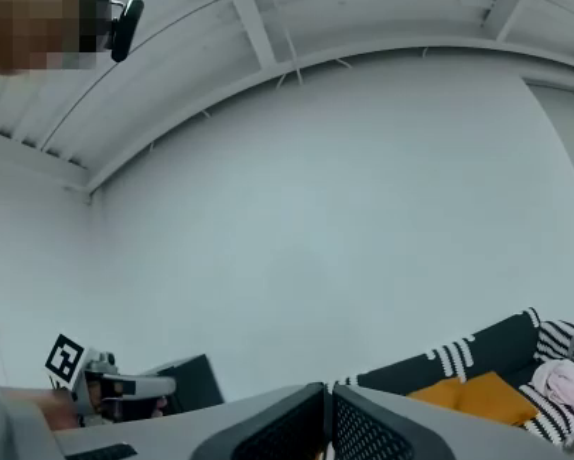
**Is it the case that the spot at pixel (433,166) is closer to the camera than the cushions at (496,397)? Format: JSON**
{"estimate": false}

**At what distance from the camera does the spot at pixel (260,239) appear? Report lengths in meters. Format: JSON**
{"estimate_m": 1.28}

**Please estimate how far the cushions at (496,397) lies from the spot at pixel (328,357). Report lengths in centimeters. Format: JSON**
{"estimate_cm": 87}

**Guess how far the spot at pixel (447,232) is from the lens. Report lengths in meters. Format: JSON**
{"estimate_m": 1.01}

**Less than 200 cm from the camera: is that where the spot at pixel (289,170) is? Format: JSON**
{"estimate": true}

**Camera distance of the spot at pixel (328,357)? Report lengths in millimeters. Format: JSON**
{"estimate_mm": 1027}

